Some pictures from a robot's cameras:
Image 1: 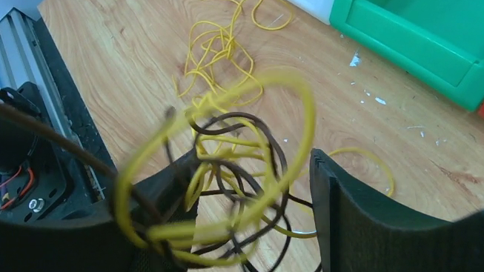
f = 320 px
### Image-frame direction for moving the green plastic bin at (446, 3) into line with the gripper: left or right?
left

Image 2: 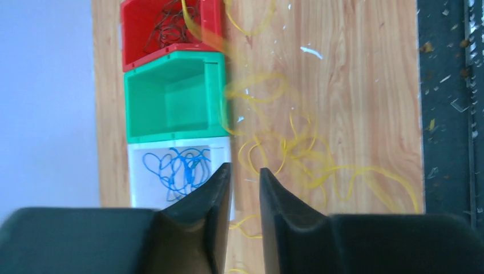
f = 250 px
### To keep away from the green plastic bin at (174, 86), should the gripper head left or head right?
right

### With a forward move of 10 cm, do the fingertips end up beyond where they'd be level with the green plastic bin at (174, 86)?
no

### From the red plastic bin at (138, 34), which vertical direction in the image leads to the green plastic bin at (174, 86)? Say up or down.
down

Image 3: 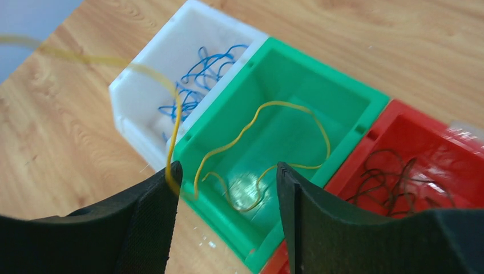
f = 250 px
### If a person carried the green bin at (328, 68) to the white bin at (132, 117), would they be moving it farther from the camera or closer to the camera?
farther

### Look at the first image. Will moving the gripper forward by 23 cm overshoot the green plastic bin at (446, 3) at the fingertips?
yes

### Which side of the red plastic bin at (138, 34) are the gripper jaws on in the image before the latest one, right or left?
right

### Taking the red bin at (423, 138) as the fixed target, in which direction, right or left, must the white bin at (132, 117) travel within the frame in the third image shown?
right

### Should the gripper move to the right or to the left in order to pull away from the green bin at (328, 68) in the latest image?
left

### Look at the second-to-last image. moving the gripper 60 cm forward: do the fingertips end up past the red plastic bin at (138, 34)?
yes

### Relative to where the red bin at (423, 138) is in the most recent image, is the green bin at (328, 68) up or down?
up

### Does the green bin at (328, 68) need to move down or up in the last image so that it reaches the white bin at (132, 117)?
down

